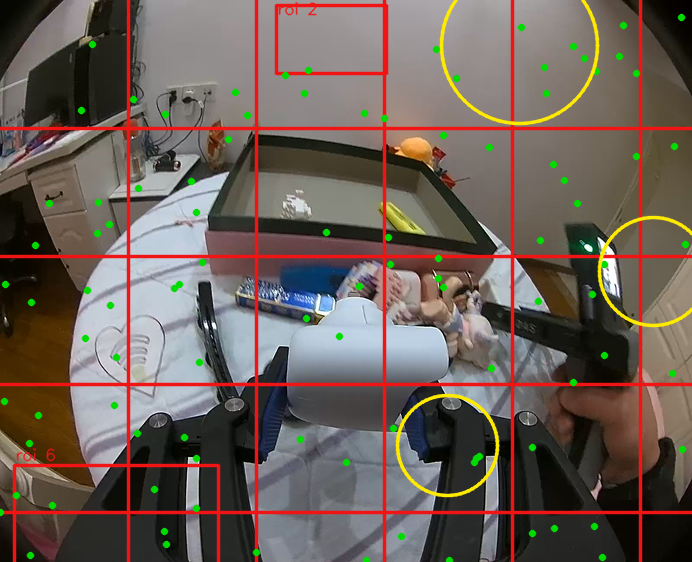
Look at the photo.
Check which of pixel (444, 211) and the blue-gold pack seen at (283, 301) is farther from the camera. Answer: pixel (444, 211)
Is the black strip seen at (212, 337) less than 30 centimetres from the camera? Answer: yep
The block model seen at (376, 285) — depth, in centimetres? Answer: 20.2 centimetres
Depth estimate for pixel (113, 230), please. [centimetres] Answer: 78.6 centimetres
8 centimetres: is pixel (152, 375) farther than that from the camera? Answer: yep
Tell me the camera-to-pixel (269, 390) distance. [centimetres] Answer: 8.2 centimetres
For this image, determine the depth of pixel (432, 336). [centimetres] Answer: 9.0 centimetres
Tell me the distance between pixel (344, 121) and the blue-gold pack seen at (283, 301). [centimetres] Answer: 111.6 centimetres
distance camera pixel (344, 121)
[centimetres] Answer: 103.5 centimetres
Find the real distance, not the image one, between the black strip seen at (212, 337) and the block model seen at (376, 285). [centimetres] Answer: 12.5 centimetres
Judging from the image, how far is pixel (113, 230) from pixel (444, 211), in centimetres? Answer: 117.2 centimetres
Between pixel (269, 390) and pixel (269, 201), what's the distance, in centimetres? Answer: 27.6 centimetres
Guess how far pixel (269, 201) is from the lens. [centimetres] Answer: 31.2 centimetres
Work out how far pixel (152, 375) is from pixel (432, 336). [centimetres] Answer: 17.5 centimetres
